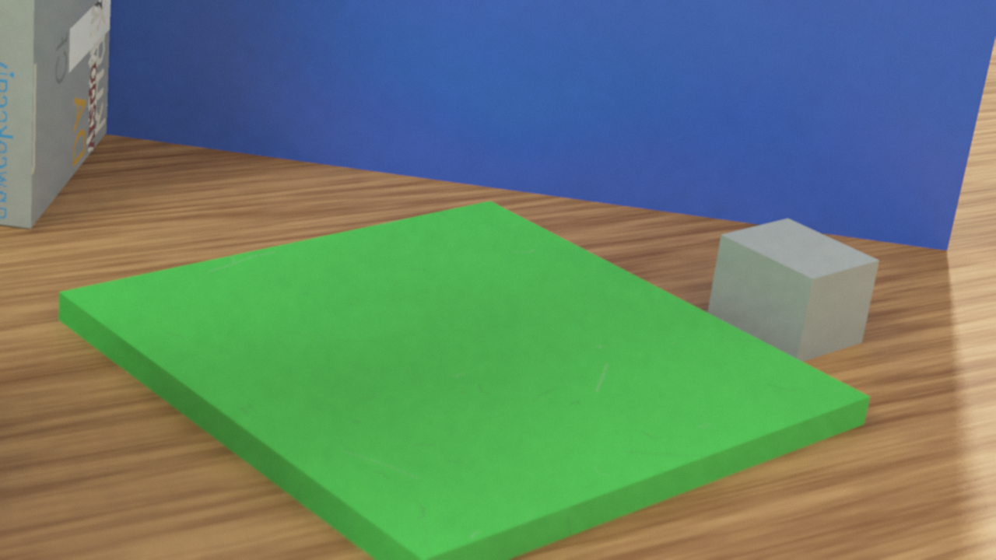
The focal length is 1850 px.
Depth estimate for pixel x=441, y=56, please. (Unit: cm) Round it. 42 cm.
Report the depth value at the tile seen at x=458, y=380. (Unit: cm) Round it. 32 cm.
For pixel x=367, y=462 and the block seen at x=793, y=288, whose distance to the camera is larger? The block seen at x=793, y=288.
What distance separates the tile seen at x=458, y=380 from pixel x=717, y=335 in cm? Round it. 6 cm.
what is distance of pixel x=757, y=366 to the camera
(Unit: cm) Round it. 34 cm.
Out of pixel x=429, y=166 and pixel x=717, y=335, which one is the farther away? Pixel x=429, y=166.
i need the depth for pixel x=789, y=379
(Unit: cm) Round it. 34 cm.
